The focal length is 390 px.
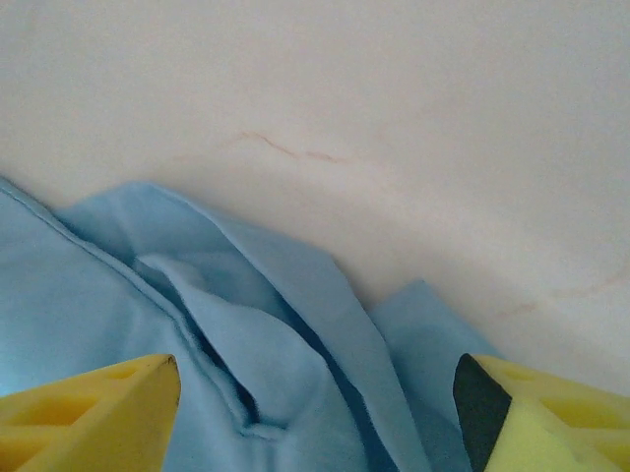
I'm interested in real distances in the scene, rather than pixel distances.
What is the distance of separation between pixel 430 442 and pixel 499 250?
0.329 feet

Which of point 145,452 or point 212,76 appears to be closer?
point 145,452

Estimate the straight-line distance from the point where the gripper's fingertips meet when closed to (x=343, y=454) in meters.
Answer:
0.061

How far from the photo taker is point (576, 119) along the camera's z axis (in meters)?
0.193

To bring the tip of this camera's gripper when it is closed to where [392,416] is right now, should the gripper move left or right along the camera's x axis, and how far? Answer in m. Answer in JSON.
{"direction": "right", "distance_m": 0.029}

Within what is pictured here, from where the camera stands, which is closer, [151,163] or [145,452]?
[145,452]

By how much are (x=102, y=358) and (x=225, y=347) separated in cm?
7.6

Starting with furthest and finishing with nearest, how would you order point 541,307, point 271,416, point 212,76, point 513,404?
point 212,76
point 541,307
point 271,416
point 513,404

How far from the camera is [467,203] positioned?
0.204 meters

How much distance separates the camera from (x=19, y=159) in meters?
0.295

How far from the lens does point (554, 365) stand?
7.32 inches

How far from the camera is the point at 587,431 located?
2.37 inches

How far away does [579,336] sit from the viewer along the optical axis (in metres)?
0.184

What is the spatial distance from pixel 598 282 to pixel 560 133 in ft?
0.251

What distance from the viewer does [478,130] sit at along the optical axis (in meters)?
0.206

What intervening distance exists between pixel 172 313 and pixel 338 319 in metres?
0.083

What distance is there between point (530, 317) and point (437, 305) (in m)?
0.053

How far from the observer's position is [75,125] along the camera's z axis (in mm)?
283

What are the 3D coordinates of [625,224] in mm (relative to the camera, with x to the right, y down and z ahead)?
(150, -5, 184)

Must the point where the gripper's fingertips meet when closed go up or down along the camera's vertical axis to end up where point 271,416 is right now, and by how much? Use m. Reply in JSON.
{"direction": "down", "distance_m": 0.034}

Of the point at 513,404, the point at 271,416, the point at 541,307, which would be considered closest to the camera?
the point at 513,404

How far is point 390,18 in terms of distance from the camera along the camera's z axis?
0.224 m

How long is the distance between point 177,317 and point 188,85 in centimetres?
15.9

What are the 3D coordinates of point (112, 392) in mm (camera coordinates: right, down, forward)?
(-37, 29, 71)

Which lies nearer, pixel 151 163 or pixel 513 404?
pixel 513 404

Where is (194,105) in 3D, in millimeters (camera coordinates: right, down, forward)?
(-79, -87, 256)

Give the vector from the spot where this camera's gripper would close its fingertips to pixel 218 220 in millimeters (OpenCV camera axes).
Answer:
(-50, -42, 105)
